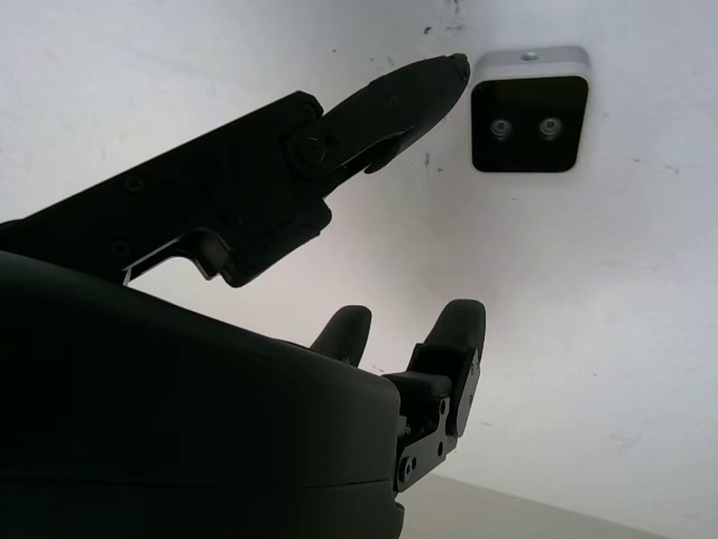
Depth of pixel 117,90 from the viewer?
Approximately 228 millimeters.
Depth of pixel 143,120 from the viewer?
Approximately 236 millimeters.
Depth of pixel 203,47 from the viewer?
Approximately 199 millimeters.
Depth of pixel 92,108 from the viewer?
Approximately 240 millimeters.
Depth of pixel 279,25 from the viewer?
Approximately 183 millimeters.
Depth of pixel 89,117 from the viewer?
Approximately 245 millimeters.
